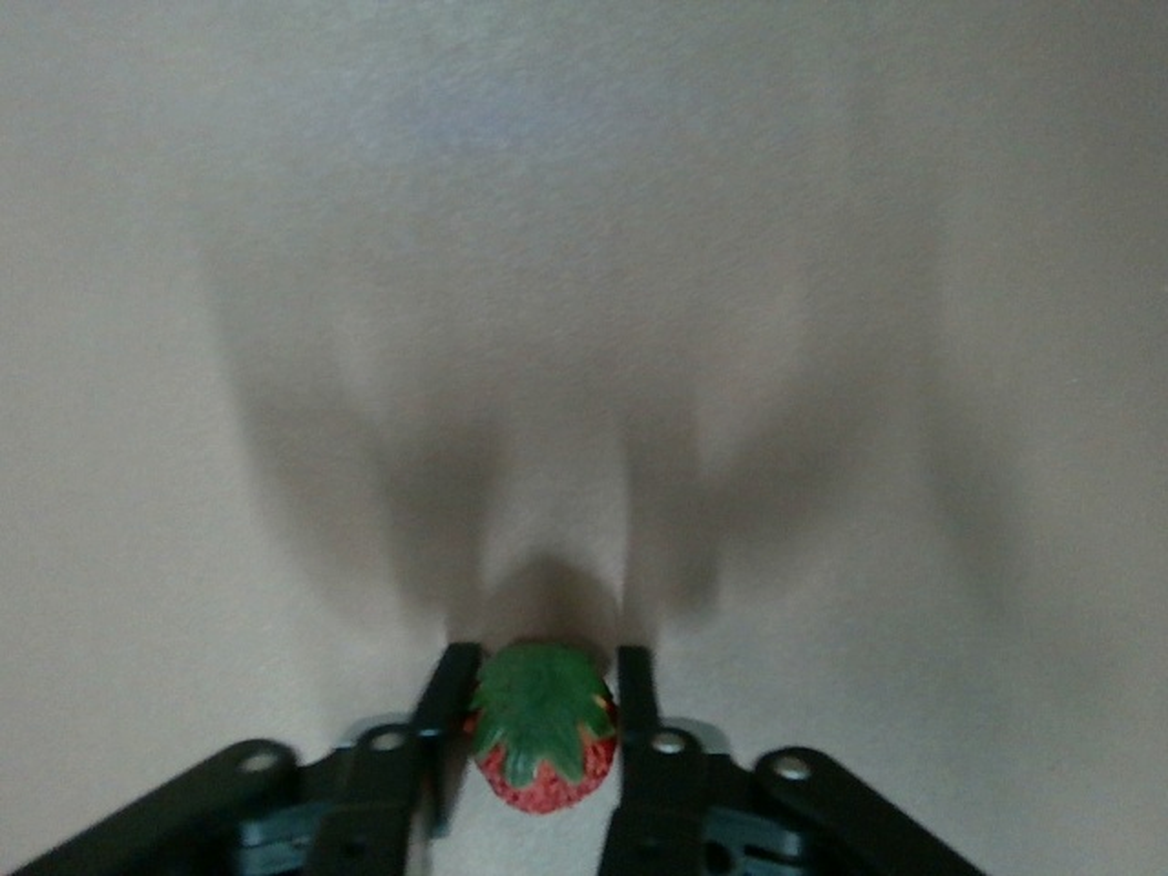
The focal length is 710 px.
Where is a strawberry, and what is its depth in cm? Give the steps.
Location: (541, 721)
Endpoints: (542, 643), (542, 813)
Span in pixels = 813 - 643 = 170 px
Real span ≈ 3.1 cm
Distance = focal length · real span / span in pixels = 710 · 3.1 / 170 = 12.9 cm
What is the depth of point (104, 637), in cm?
15.4
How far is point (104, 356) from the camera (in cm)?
13.7
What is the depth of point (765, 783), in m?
0.11
